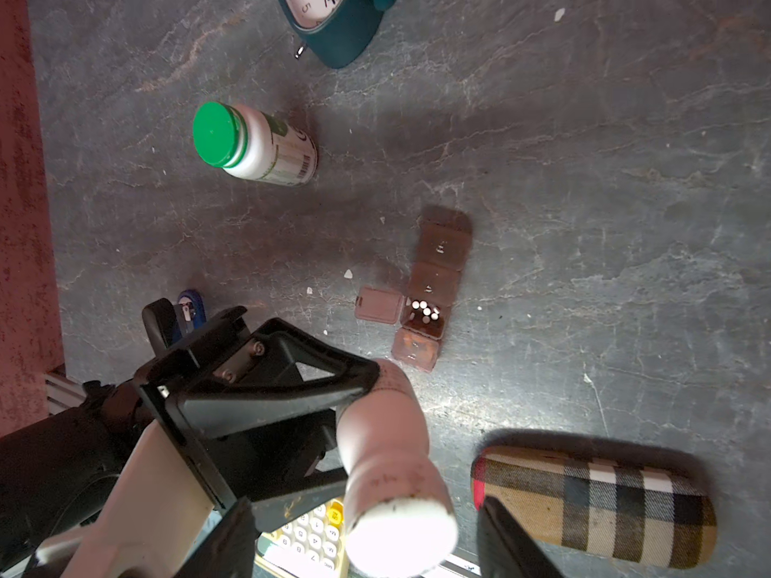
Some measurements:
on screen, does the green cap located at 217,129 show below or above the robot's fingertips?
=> The green cap located at 217,129 appears above the robot's fingertips in the photo.
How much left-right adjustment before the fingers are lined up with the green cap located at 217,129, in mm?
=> Around 98 millimeters to the left.
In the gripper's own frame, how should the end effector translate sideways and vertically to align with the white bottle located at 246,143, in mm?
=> You'd move 81 millimeters to the left and 73 millimeters up.
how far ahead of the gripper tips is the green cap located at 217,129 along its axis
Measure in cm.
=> 22.7 centimeters forward.
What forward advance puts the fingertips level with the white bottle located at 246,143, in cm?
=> Something like 23.2 centimeters.
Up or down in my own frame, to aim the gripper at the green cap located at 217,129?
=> In the tool frame, the vertical direction toward the green cap located at 217,129 is up.
